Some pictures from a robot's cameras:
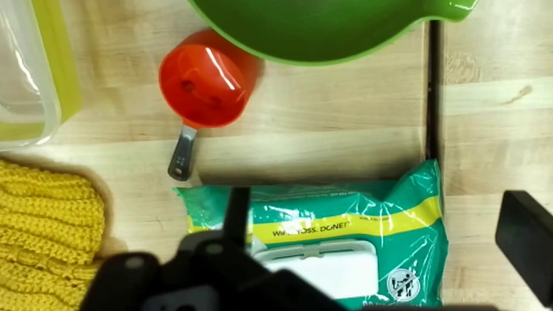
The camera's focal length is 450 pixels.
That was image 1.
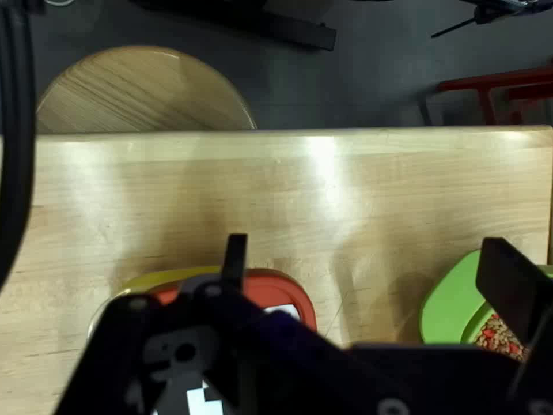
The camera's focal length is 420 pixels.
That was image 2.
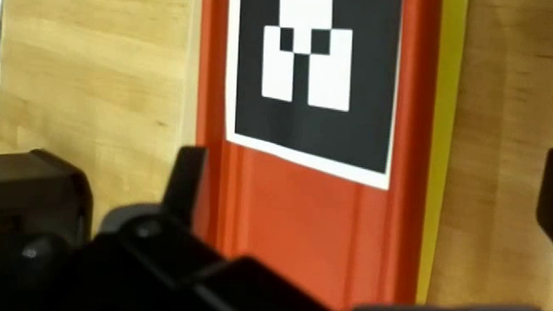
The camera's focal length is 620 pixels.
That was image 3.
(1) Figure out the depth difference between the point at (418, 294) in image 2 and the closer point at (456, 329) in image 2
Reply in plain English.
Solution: The point at (418, 294) in image 2 sits 2.8 inches further back.
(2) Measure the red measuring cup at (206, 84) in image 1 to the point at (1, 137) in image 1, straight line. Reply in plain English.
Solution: It comes to 7.5 inches.
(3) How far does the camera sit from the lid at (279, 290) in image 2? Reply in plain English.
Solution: It's about 9.8 inches away.
